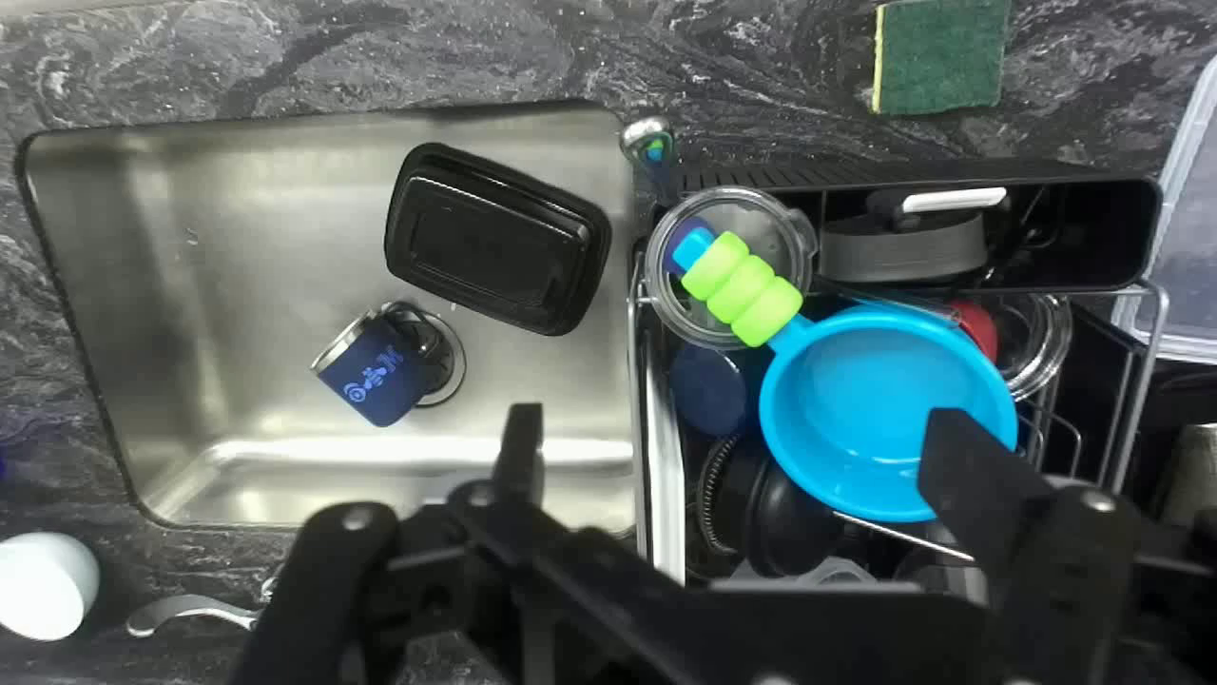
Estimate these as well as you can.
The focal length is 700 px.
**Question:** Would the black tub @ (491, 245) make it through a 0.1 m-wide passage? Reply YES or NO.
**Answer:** NO.

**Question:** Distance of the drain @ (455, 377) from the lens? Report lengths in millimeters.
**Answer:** 788 mm.

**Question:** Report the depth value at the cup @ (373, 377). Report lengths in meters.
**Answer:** 0.709 m.

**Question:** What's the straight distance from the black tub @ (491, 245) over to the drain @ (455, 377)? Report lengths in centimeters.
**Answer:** 18.6 cm.

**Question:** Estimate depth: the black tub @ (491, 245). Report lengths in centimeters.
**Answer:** 67.2 cm.

